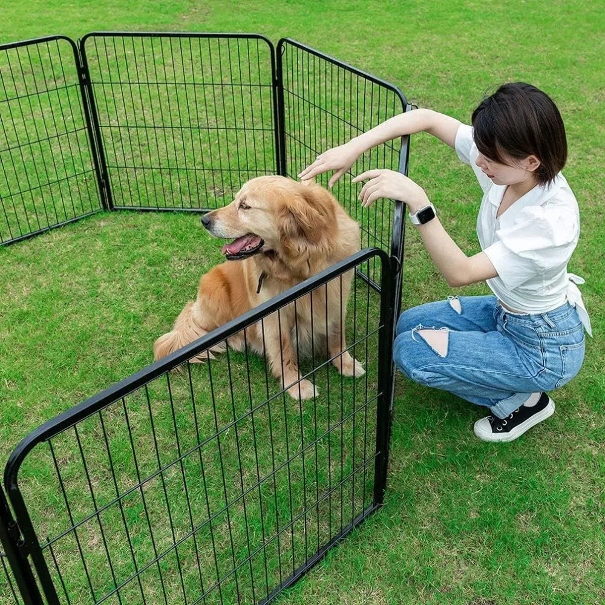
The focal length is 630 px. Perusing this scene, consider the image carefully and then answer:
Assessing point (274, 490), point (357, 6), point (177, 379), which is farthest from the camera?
point (357, 6)

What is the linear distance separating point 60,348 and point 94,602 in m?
1.79

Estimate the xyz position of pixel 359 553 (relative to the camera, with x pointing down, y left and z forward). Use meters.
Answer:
(1.06, -0.24, 2.67)

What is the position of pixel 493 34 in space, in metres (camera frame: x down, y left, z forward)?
(-3.70, -2.65, 8.77)

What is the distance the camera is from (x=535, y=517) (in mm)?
2793

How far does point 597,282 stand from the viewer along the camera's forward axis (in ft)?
13.7

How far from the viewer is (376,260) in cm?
432

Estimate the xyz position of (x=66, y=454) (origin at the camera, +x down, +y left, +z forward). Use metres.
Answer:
(0.76, 1.18, 3.18)

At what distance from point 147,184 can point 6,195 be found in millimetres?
1163

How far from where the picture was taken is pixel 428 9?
390 inches

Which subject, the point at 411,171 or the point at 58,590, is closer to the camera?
the point at 58,590

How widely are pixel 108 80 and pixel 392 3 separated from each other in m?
5.10

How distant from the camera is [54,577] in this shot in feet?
8.78

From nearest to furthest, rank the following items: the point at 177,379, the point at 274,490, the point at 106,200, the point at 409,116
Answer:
the point at 274,490 < the point at 409,116 < the point at 177,379 < the point at 106,200

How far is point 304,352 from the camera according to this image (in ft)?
12.4

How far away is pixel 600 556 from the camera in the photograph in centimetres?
262

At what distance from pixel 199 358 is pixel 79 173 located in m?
2.52

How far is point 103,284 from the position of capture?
14.4ft

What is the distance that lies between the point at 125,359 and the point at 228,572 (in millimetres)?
1657

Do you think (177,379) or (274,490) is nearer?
(274,490)

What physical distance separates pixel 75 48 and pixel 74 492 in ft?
10.4

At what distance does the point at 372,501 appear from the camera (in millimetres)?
2869

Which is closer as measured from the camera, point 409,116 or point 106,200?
point 409,116
